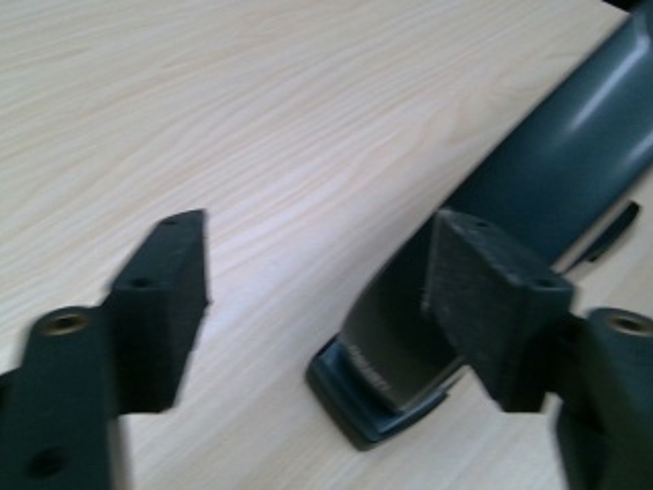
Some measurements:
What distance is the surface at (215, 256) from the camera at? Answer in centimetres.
24.3

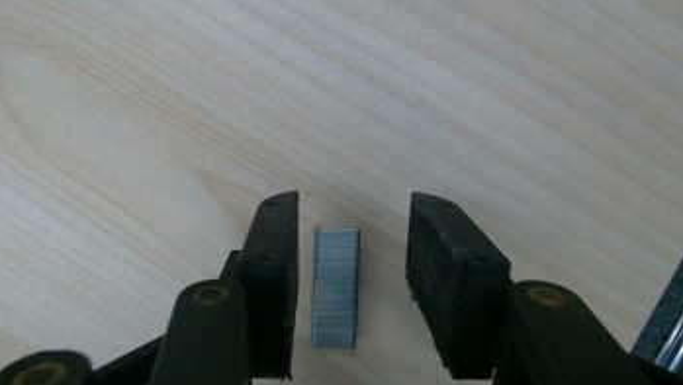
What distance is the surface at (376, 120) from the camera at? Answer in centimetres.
13.3

